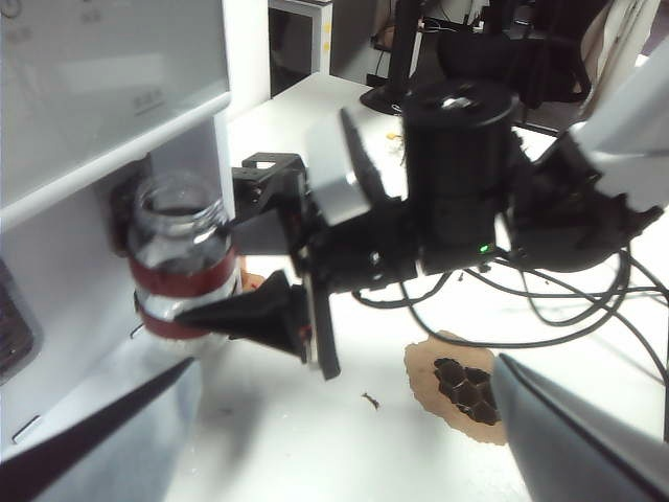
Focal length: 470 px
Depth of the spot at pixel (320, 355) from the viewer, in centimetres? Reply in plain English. The estimated depth of the spot at pixel (320, 355) from the camera is 26.0 centimetres.
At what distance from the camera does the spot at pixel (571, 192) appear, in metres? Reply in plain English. The spot at pixel (571, 192) sits 0.241 metres from the camera.
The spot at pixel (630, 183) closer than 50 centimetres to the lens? yes
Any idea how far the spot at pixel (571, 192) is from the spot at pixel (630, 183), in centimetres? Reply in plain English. As the crow flies, the spot at pixel (571, 192) to the spot at pixel (630, 183) is 2.7 centimetres.
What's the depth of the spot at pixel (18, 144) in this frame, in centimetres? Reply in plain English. The spot at pixel (18, 144) has a depth from the camera of 19.7 centimetres.
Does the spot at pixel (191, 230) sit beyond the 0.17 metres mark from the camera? yes
